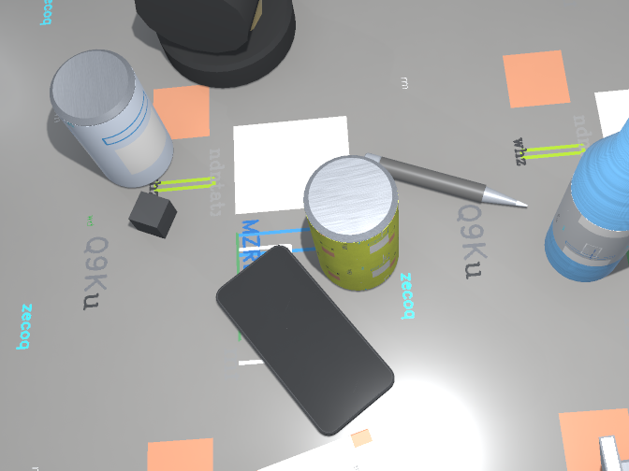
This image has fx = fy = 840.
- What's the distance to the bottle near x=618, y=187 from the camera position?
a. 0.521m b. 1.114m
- a. 0.521m
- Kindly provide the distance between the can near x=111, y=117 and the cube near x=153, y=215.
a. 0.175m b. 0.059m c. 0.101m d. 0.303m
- c. 0.101m
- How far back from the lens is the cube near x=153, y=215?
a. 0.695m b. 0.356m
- a. 0.695m
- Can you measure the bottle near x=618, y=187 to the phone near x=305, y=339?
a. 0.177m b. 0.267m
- b. 0.267m
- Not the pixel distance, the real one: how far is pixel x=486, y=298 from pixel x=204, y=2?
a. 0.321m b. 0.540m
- a. 0.321m
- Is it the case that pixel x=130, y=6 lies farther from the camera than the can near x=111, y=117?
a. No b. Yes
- b. Yes
